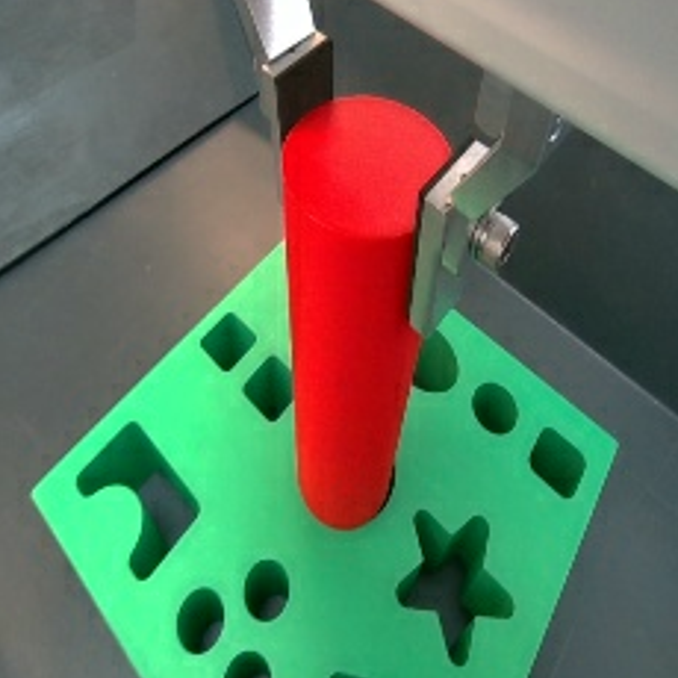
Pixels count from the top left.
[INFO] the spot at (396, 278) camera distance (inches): 5.2
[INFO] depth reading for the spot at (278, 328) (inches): 11.6
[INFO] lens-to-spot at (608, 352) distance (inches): 13.7
